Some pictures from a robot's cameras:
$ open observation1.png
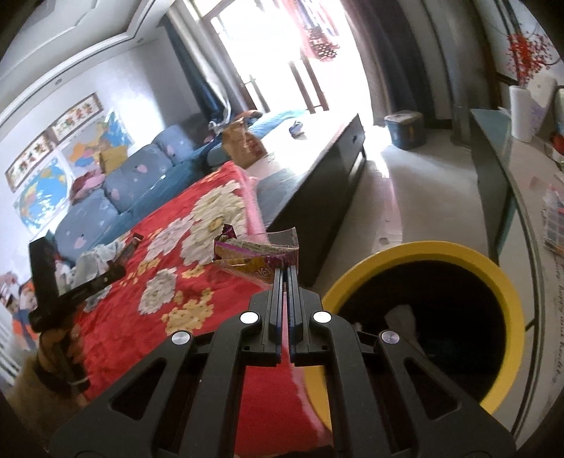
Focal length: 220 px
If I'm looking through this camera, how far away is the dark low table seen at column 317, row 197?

The camera is 0.87 metres from the dark low table seen at column 317, row 197.

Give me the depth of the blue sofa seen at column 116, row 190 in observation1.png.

About 2.08 metres from the camera.

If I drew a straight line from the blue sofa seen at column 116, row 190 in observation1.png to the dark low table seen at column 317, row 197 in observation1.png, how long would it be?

I'd say 2.51 metres.

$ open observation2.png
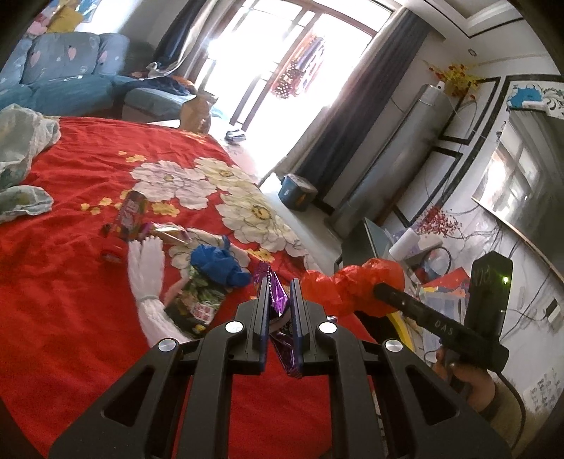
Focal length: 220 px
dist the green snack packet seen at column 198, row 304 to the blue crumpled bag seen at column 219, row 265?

roughly 0.06 metres

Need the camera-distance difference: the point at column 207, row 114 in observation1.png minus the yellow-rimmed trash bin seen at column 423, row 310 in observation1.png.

The point at column 207, row 114 in observation1.png sits 2.24 metres further back.

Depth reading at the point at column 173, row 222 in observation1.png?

I'd estimate 0.55 metres.

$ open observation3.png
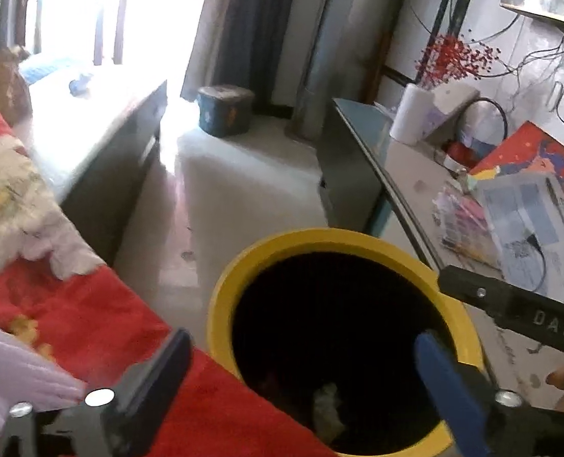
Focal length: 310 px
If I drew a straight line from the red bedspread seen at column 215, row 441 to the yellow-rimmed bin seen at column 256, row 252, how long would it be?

Straight line: 0.21 metres.

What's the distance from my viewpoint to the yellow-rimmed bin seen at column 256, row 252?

About 0.32 metres.

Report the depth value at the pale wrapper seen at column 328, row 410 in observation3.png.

0.34 metres or so.

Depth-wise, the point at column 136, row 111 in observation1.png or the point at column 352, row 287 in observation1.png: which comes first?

The point at column 352, row 287 in observation1.png is closest.

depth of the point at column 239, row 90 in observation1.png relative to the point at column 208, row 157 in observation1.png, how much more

Estimated 0.37 metres.

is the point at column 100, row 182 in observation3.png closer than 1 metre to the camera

Yes.

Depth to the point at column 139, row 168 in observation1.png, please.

Looks like 2.29 metres.

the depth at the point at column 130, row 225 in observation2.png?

Its depth is about 0.20 metres.

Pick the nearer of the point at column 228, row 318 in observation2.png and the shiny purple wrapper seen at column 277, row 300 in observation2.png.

It's the shiny purple wrapper seen at column 277, row 300 in observation2.png.

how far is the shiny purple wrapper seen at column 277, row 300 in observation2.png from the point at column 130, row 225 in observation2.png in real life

Estimated: 0.19 metres.

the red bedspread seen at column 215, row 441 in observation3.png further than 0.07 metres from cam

Yes.

